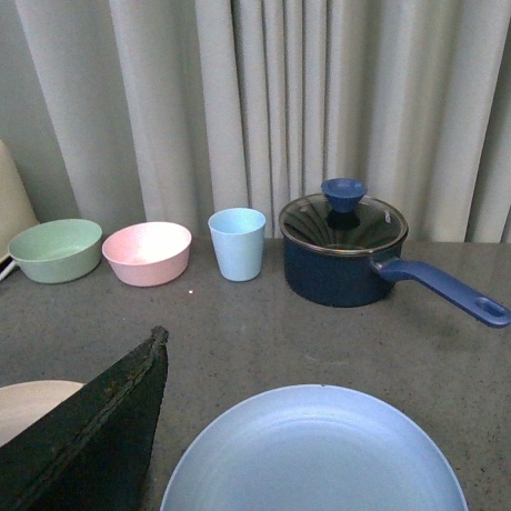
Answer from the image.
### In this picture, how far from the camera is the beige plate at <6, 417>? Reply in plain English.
15.4 inches from the camera.

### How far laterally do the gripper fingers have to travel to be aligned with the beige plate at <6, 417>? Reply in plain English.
About 11.1 inches left.

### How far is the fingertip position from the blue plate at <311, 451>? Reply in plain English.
I'd put it at 12.8 inches.

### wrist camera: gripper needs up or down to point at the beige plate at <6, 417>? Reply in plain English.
I'd say down.

